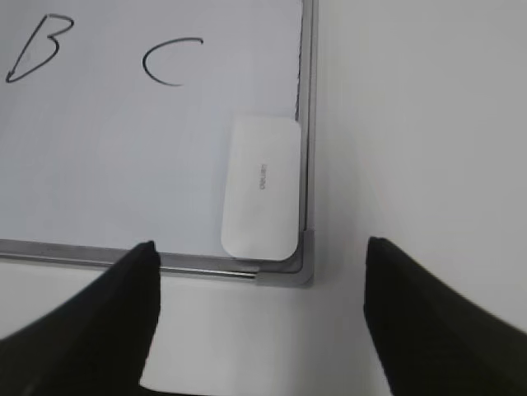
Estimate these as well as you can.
<question>Which way must you shift to be aligned with the large white dry-erase blackboard at column 123, row 92: left or right?</question>
<answer>Left</answer>
<question>How far is the white eraser at column 262, row 191 from my fingertips? Roughly is fine.</question>
<answer>~0.21 metres</answer>
<question>How far in front of the tool tip does the large white dry-erase blackboard at column 123, row 92 sit along the gripper's pointing direction, ignoring sideways offset? Roughly is fine.</question>
<answer>~0.31 metres</answer>
